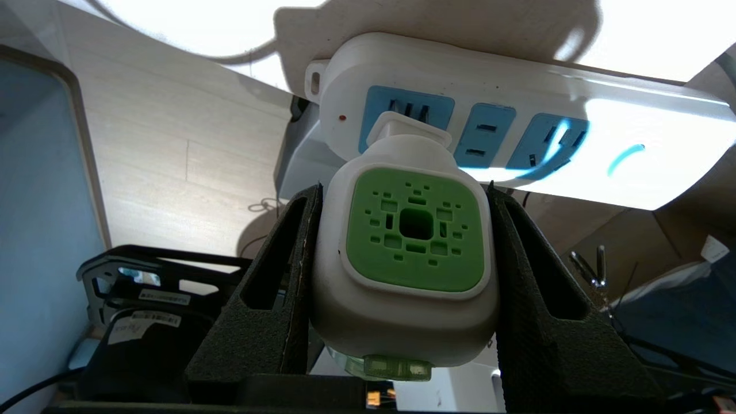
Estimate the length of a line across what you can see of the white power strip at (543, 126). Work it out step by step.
True size ≈ 20.1 cm
Edges: (305, 86), (719, 156)
Size in pixels = √((719 − 305)² + (156 − 86)²) = 420 px
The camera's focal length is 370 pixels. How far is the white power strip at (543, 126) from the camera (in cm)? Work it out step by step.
Depth = focal length × true size / size in pixels = 370 × 20.1 / 420 = 17.7 cm
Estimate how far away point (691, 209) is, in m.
1.181
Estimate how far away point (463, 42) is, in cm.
17.4
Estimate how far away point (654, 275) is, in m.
1.049
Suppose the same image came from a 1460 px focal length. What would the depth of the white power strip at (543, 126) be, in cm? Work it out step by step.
Depth = focal length × true size / size in pixels = 1460 × 20.1 / 420 = 69.9 cm
